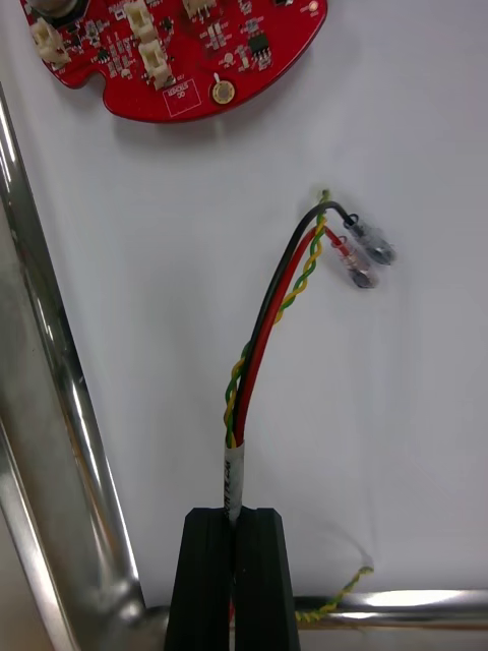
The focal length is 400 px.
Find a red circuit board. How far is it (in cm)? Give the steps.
Pixel: (197, 55)
Opposite edges: (186, 12), (186, 119)
Span in pixels = 119 - 12 = 107 px
Real span ≈ 2.8 cm
Distance from the camera = focal length * real span / span in pixels = 400 * 2.8 / 107 = 10.5 cm
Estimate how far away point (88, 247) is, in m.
0.141
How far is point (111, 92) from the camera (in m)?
0.113
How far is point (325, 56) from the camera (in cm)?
11.8
